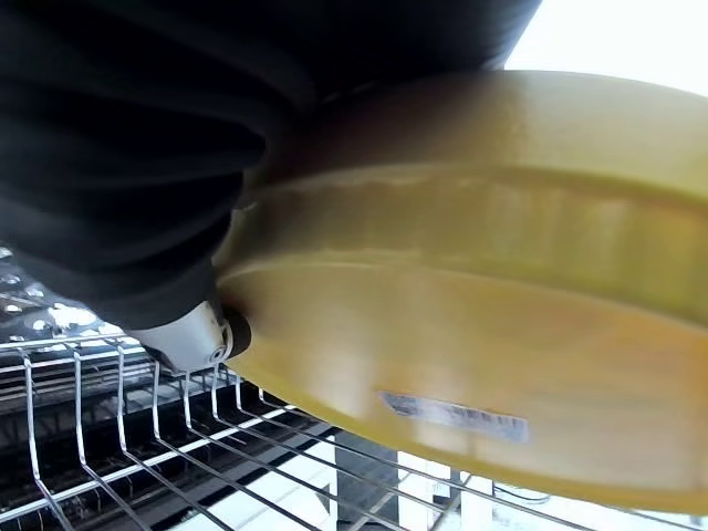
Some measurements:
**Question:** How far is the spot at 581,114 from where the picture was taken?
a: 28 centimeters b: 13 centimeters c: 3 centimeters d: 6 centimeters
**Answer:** d

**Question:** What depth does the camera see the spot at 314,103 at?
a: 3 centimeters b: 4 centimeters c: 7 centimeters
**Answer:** c

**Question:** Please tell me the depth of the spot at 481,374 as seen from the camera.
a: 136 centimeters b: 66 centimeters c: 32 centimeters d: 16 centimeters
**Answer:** d

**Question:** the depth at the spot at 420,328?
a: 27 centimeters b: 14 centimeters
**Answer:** b

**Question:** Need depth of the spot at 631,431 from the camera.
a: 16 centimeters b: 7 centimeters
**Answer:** a

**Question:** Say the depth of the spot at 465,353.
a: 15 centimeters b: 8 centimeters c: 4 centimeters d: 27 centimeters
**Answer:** a

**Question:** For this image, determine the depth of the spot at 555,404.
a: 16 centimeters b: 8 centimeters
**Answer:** a

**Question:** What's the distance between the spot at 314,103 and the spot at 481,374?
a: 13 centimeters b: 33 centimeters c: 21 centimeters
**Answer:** a

